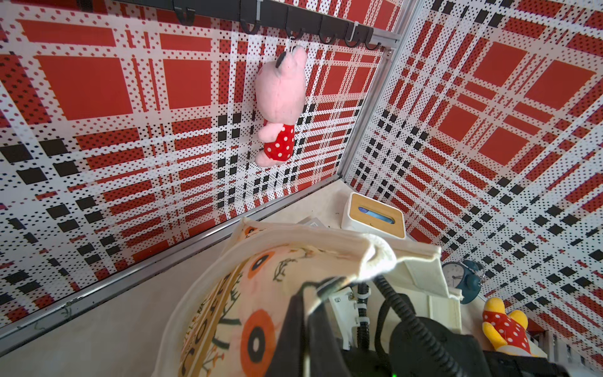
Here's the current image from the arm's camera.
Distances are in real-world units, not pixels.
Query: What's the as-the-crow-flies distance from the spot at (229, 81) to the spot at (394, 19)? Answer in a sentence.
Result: They're about 50.0 cm apart.
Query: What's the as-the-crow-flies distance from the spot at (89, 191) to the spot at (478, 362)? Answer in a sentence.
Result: They're about 50.4 cm apart.
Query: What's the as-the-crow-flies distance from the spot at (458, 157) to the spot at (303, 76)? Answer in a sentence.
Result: They're about 52.1 cm apart.
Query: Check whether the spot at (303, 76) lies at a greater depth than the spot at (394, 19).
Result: no
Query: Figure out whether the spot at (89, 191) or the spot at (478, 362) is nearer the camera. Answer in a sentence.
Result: The spot at (478, 362) is nearer the lens.
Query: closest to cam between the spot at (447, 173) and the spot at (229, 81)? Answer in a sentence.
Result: The spot at (229, 81) is the nearer one.
